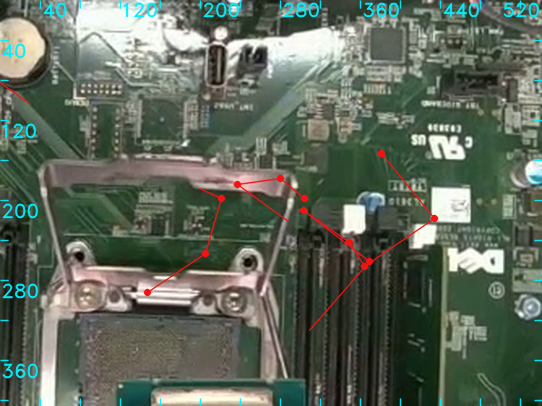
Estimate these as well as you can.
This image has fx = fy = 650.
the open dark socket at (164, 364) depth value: 201 millimeters
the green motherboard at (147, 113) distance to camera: 209 millimeters
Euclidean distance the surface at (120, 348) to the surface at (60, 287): 27 millimeters
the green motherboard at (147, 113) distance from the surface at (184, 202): 32 millimeters
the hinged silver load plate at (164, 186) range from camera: 208 millimeters
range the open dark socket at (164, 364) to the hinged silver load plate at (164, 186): 57 millimeters
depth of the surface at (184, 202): 209 millimeters
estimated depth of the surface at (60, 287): 197 millimeters
